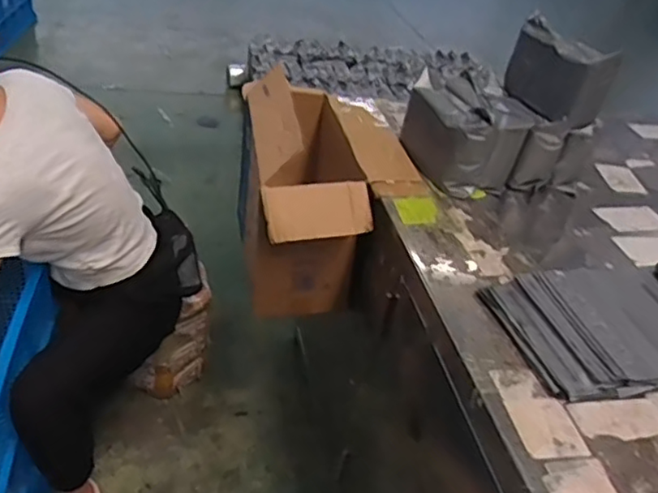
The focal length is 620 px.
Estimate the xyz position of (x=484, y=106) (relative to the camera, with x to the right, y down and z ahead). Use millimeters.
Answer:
(284, -256, 1148)

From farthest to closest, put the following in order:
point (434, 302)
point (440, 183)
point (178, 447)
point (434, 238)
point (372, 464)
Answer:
point (178, 447)
point (372, 464)
point (440, 183)
point (434, 238)
point (434, 302)

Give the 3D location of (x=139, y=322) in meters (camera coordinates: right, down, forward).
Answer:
(-0.409, 0.163, 1.306)

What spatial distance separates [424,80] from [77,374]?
2.908 feet

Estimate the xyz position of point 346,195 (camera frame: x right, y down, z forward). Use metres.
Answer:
(0.029, -0.090, 1.102)

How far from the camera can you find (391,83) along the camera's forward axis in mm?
2611

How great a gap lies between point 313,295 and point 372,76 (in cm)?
160.3

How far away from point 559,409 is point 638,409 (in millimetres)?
103

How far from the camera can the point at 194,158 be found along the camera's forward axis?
2516 millimetres

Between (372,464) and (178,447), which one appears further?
(178,447)

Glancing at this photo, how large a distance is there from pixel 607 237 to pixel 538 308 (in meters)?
0.286

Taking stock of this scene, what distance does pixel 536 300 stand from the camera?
35.38 inches

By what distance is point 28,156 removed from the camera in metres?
1.072

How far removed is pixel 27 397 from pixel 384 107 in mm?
951

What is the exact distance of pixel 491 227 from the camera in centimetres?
108.1

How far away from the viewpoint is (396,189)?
3.710 ft

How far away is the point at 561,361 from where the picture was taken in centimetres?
82.1

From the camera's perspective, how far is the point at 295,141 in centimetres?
110.3

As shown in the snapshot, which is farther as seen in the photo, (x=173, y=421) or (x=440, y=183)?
(x=173, y=421)

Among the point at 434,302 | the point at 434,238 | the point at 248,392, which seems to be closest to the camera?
the point at 434,302

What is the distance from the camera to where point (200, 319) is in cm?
158.9

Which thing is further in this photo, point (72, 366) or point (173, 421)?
point (173, 421)

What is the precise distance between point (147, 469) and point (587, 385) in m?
1.103
